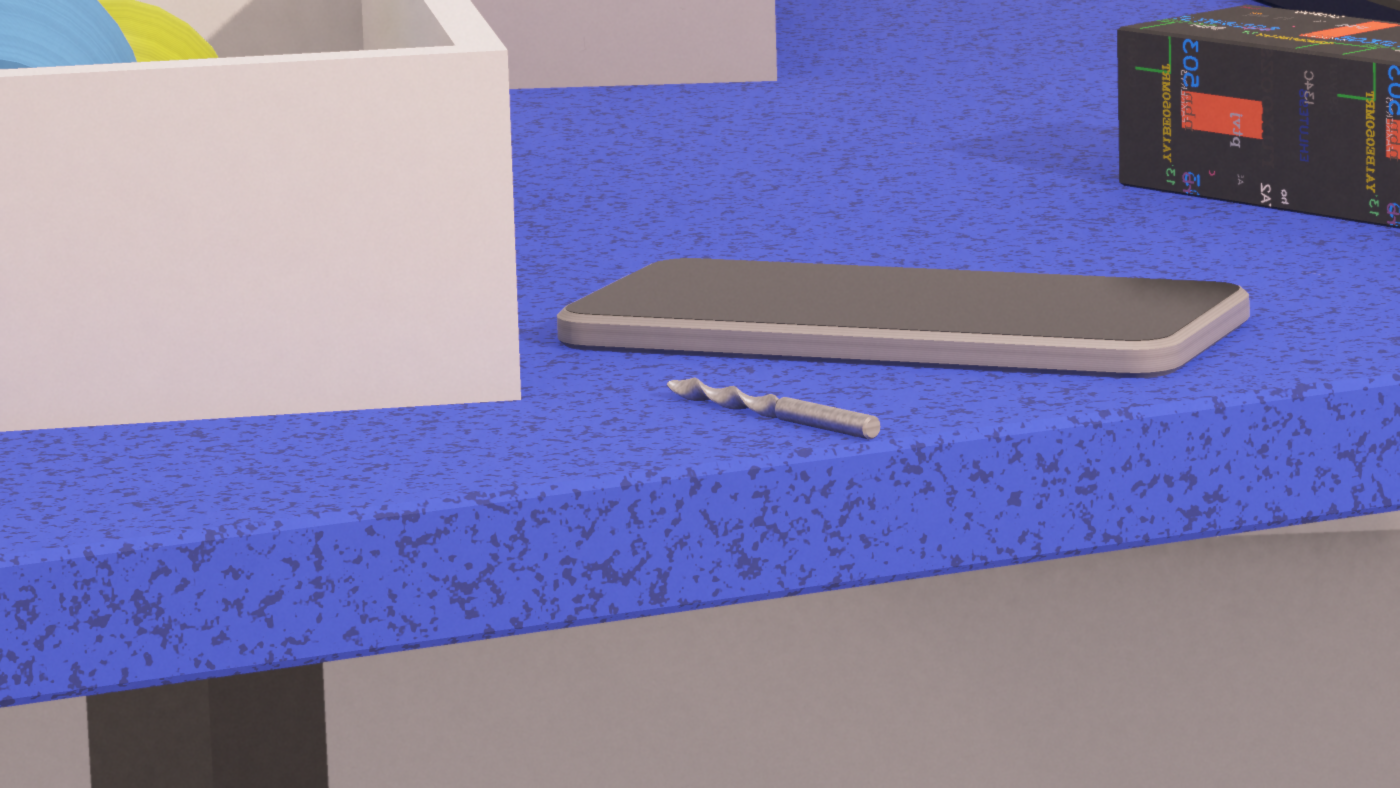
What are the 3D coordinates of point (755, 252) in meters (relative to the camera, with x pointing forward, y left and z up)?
(1.382, -0.013, 0.034)

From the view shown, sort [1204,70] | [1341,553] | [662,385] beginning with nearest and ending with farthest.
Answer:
[662,385], [1204,70], [1341,553]

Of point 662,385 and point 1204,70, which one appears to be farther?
point 1204,70

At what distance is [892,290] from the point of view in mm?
1289

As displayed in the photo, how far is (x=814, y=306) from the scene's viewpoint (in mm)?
1274

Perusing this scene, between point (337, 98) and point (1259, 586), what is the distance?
11.950ft

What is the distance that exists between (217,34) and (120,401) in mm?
256

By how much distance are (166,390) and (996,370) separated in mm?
177

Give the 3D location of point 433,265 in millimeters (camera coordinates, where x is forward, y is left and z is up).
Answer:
(1219, 56, 27)

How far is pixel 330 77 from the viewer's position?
3.962 feet

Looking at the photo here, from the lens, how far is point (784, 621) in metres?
4.74

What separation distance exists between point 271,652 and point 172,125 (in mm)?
133

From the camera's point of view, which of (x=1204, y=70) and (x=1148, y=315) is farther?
(x=1204, y=70)

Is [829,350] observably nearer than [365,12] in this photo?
Yes

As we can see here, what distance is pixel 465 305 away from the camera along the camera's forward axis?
1.22 m

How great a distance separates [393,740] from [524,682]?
18.6 centimetres

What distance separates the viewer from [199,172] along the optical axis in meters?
1.21

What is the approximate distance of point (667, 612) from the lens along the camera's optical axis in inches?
45.90

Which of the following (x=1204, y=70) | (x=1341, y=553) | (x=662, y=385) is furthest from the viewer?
(x=1341, y=553)

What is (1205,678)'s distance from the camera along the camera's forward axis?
452.5cm

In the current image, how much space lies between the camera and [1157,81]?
4.715ft

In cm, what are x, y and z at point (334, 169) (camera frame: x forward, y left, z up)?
(121.2, 7.7, 4.7)

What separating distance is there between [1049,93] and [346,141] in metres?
0.42
